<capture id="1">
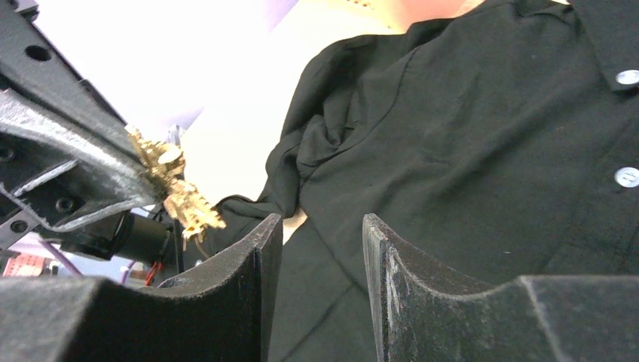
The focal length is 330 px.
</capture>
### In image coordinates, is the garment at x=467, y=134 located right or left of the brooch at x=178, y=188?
Right

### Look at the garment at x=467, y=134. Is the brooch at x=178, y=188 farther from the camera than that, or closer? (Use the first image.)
Closer

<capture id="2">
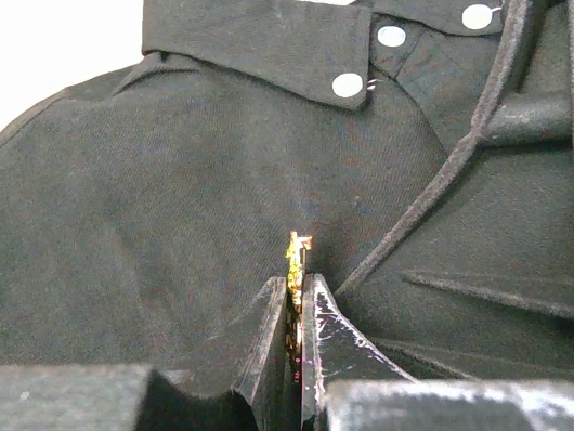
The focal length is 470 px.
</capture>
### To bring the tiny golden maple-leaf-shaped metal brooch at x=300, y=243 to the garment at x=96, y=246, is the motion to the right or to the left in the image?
Left

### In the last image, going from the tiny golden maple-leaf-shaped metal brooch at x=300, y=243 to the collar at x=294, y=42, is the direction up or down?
Up

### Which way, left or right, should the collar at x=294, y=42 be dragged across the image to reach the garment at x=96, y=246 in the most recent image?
Left

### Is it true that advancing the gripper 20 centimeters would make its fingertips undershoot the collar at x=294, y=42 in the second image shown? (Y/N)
N

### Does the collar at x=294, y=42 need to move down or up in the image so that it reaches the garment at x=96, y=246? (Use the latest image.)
Down

